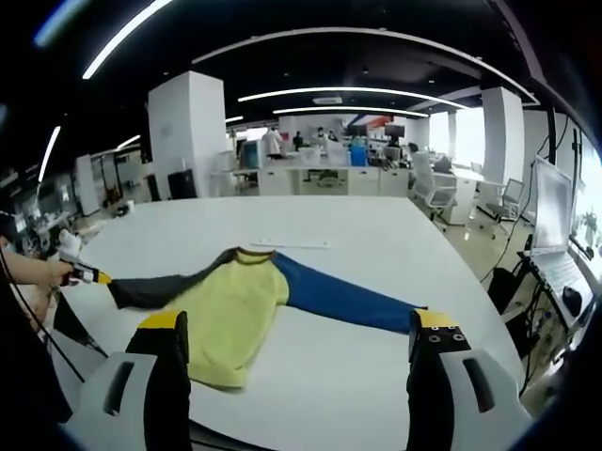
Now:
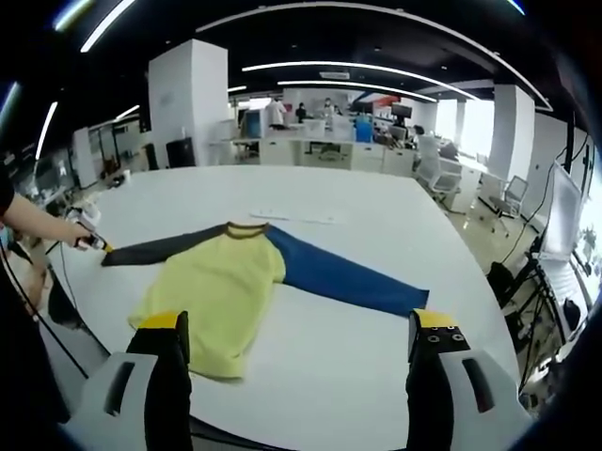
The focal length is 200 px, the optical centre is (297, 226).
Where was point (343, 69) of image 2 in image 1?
[335, 93]
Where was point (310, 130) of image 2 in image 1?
[307, 158]
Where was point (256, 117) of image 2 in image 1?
[253, 148]
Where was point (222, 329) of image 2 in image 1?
[226, 345]
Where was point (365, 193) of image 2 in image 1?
[359, 216]
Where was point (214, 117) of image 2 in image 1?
[214, 149]
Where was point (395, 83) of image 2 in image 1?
[386, 103]
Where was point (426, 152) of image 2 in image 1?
[420, 169]
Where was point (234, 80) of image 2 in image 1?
[231, 110]
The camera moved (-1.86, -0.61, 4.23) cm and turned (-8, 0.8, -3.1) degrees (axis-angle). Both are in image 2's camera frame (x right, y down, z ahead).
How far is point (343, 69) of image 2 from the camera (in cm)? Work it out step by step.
In image 1: (335, 93)
Lens distortion: too large to triangulate
Estimated depth: about 439.3 cm
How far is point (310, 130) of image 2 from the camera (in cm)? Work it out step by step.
In image 1: (307, 158)
Lens distortion: too large to triangulate
Estimated depth: about 224.2 cm
